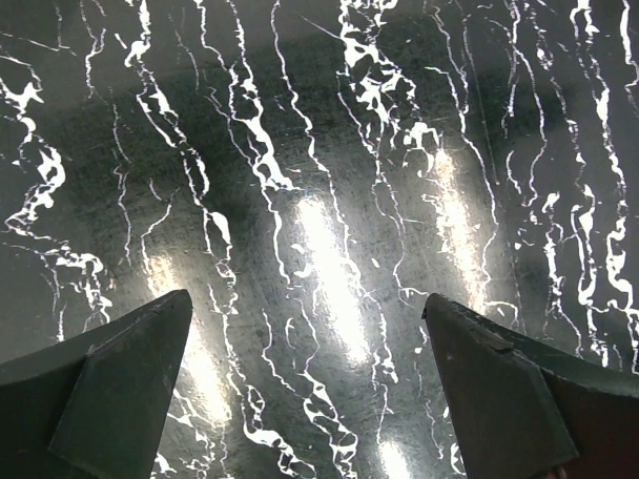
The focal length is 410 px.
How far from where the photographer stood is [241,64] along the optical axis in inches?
12.16

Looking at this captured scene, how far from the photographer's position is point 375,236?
0.353 metres

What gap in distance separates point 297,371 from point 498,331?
272 mm

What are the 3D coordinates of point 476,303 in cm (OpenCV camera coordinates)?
(14.8, 6.0, 38.6)

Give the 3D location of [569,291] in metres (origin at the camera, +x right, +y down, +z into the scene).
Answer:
(0.250, 0.052, 0.410)

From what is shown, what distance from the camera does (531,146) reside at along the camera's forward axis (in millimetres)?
377

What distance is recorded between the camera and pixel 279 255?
0.336 m

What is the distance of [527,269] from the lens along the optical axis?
1.293ft

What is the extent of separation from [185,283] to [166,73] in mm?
158

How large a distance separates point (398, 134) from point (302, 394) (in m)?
0.239

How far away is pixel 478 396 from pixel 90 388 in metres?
0.090

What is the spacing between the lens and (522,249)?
39.0cm

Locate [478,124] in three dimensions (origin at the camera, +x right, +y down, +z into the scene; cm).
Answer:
(14.0, -10.1, 36.2)

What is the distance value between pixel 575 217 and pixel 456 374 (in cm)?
35.4

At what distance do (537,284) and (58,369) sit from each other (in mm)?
417

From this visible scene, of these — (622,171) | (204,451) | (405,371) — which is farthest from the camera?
(622,171)

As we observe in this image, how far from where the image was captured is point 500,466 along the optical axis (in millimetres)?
91

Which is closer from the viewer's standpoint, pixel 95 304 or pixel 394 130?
pixel 95 304

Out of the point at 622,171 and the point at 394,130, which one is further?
the point at 622,171

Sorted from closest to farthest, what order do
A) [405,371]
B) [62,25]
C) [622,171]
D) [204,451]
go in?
1. [62,25]
2. [204,451]
3. [405,371]
4. [622,171]

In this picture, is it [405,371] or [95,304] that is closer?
[95,304]

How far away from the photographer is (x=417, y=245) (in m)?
0.363

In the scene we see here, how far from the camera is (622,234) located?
416 millimetres
